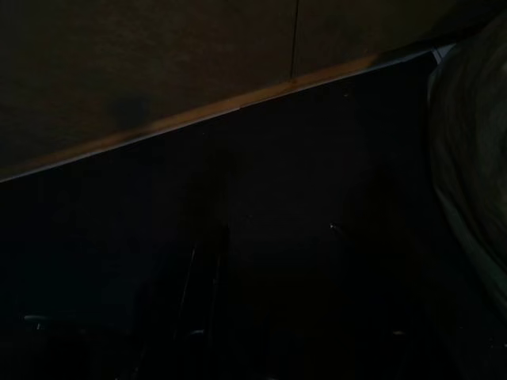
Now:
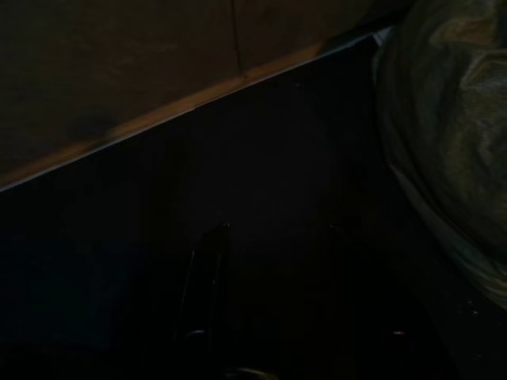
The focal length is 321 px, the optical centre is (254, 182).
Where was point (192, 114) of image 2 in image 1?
[236, 114]
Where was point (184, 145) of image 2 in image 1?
[225, 144]
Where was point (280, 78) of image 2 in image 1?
[329, 87]
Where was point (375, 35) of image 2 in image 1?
[435, 51]
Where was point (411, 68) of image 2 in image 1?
[477, 93]
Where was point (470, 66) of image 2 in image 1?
out of view
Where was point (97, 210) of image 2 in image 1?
[133, 197]
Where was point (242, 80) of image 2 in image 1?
[291, 85]
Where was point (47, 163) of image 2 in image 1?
[93, 147]
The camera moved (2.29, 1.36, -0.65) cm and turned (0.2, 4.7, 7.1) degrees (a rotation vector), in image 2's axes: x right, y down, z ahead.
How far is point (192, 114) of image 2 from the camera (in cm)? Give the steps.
Same point in image 1: (236, 114)
Lens distortion: small
With the camera's turn undone = (236, 114) rotated by (-0.2, -4.7, -7.1) degrees = (201, 119)
Shift in x = 201 − 192 = 9 px, too small to triangulate
Estimated depth ≈ 79.3 cm
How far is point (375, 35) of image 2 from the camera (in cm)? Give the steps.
Same point in image 1: (435, 51)
Lens distortion: small
With the camera's turn undone = (435, 51) rotated by (-0.2, -4.7, -7.1) degrees = (385, 38)
Shift in x = 385 − 375 = 10 px
Pixels from centre = 385 − 254 = 131 px
Depth = (focal length × move right − pixels from centre × move ahead) / shift = (321 × 2.29 − 131 × (-0.65)) / 10 = (735.09 − (-85.15)) / 10 = 820.24 / 10 = 82.0 cm
